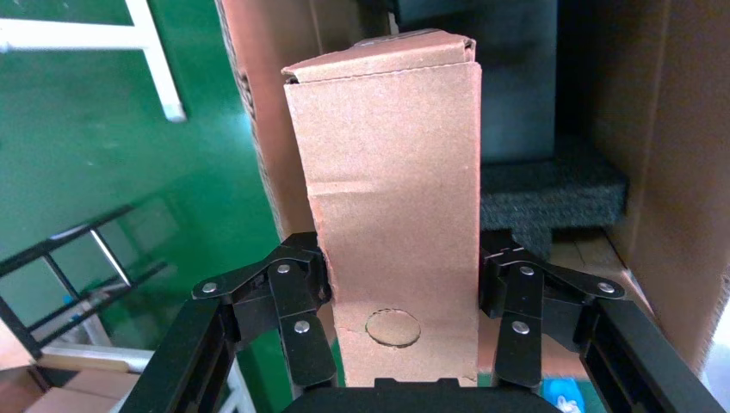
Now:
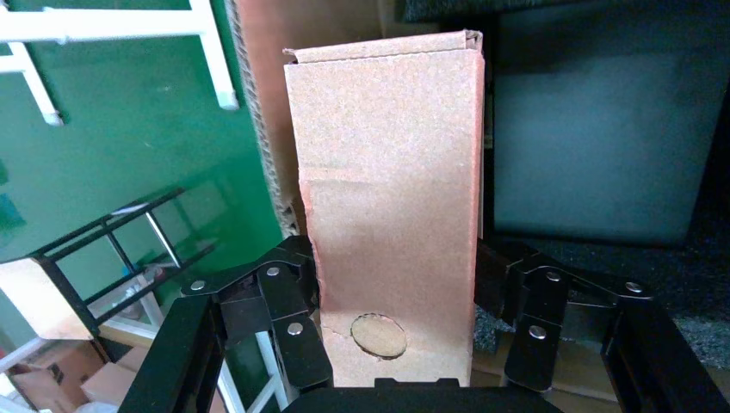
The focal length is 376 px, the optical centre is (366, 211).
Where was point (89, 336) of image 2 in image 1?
[32, 362]
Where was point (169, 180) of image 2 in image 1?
[114, 197]
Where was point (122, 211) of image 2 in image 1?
[62, 234]
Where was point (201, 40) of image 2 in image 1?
[144, 54]
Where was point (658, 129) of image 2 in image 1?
[513, 74]
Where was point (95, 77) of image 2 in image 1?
[31, 97]
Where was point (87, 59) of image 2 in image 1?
[21, 79]
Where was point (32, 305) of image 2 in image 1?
out of view
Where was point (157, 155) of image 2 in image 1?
[101, 172]
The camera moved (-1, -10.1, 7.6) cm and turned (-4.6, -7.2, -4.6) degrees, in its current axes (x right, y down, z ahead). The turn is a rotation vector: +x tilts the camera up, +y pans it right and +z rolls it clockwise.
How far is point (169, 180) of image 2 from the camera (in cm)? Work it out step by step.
Match in image 1: (114, 197)
Lens distortion: small
Without the rotation = (114, 197) rotated by (4.6, 7.2, 4.6) degrees = (179, 152)
Disparity in y = 152 - 180 = -28 px
Pixels from centre = 152 - 211 = -59 px
Depth = (focal length · move down - pixels from centre · move ahead) / disparity = (376 · (-10.1) - (-59) · 7.6) / (-28) = (-3797.6 - (-448.4)) / (-28) = -3349.2 / (-28) = 119.6 cm
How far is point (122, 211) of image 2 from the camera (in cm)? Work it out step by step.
Match in image 1: (62, 234)
Lens distortion: small
Without the rotation = (62, 234) rotated by (4.6, 7.2, 4.6) degrees = (133, 183)
Disparity in y = 183 - 211 = -28 px
Pixels from centre = 183 - 211 = -28 px
Depth = (focal length · move down - pixels from centre · move ahead) / disparity = (376 · (-10.1) - (-28) · 7.6) / (-28) = (-3797.6 - (-212.8)) / (-28) = -3584.8 / (-28) = 128.0 cm
